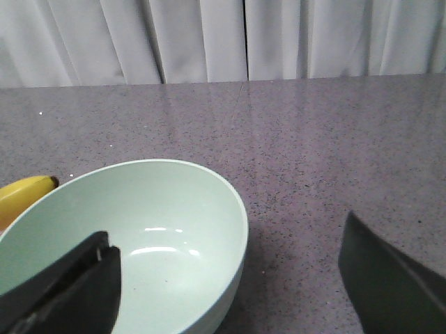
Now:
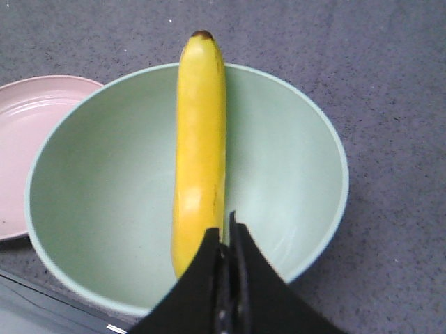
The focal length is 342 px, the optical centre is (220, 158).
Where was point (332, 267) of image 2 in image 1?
[273, 320]
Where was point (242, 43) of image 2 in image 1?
[175, 148]
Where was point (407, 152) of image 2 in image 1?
[321, 208]
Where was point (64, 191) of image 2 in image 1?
hidden
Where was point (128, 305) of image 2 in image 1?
out of view
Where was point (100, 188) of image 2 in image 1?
hidden
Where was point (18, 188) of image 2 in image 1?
out of view
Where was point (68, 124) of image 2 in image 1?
[14, 234]
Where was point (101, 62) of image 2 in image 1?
hidden
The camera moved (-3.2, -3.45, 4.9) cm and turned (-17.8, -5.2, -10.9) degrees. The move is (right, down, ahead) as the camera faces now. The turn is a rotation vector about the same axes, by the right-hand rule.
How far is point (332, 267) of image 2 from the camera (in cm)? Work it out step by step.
In image 1: (273, 320)
Lens distortion: small
Without the rotation = (273, 320) rotated by (17.8, 5.2, 10.9) degrees = (279, 214)
Disparity in x = 279 − 332 = -53 px
Pixels from centre = 279 − 220 = 59 px
Depth = (focal length × move right − pixels from centre × move ahead) ÷ disparity = (342 × (-3.2) − 59 × 4.9) ÷ (-53) = (-1094.4 − 289.1) ÷ (-53) = -1383.5 ÷ (-53) = 26.1 cm
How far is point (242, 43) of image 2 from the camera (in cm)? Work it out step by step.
In image 1: (175, 148)
Lens distortion: small
Without the rotation = (175, 148) rotated by (17.8, 5.2, 10.9) degrees = (218, 32)
Disparity in x = 218 − 242 = -24 px
Pixels from centre = 218 − 220 = -2 px
Depth = (focal length × move right − pixels from centre × move ahead) ÷ disparity = (342 × (-3.2) − (-2) × 4.9) ÷ (-24) = (-1094.4 − (-9.8)) ÷ (-24) = -1084.6 ÷ (-24) = 45.2 cm
